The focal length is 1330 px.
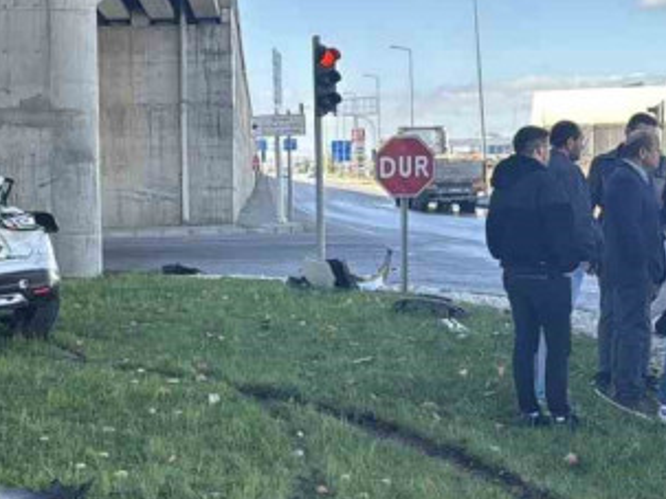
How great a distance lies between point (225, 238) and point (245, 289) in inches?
595

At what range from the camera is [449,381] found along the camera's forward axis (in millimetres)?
9966

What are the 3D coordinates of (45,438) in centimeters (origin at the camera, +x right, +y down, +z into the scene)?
(-158, 104, 712)

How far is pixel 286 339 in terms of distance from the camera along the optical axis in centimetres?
1190

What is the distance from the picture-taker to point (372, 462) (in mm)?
7170

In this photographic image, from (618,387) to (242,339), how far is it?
3606mm

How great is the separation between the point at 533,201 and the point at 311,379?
231 cm

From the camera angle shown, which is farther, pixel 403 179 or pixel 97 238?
pixel 97 238

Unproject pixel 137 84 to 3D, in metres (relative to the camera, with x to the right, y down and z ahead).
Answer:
(-5.00, -4.20, 33.68)

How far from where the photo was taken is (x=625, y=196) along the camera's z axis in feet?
30.7

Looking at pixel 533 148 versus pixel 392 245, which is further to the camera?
pixel 392 245

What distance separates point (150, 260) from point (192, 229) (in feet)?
33.5

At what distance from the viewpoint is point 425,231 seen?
32.9 metres

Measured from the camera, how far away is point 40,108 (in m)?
17.3

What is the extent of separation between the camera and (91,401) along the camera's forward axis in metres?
8.28

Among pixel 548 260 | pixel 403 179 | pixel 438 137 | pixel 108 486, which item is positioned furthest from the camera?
pixel 438 137

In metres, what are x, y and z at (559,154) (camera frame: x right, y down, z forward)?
(1.54, -0.64, 9.44)

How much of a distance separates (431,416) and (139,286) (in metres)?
7.90

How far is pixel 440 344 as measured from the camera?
11724 millimetres

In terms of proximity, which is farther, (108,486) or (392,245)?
(392,245)

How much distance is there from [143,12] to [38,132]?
51.2 ft

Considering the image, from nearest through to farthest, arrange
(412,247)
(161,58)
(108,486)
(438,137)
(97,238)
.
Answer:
(108,486) < (97,238) < (412,247) < (161,58) < (438,137)

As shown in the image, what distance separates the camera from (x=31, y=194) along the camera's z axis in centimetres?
1741
